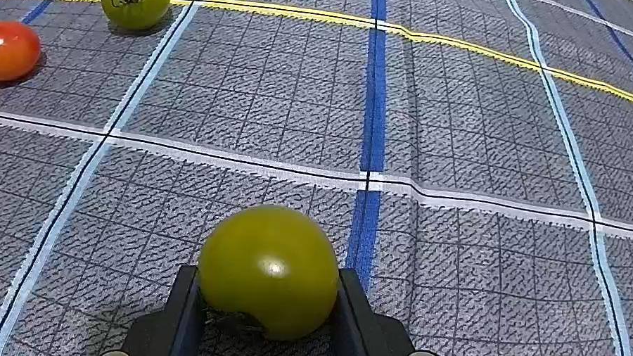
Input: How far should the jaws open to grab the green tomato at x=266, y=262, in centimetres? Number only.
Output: 3.6
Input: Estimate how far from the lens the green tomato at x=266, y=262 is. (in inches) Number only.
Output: 3.9
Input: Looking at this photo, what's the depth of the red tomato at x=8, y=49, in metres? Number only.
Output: 0.176
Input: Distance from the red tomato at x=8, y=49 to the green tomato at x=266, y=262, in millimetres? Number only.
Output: 166
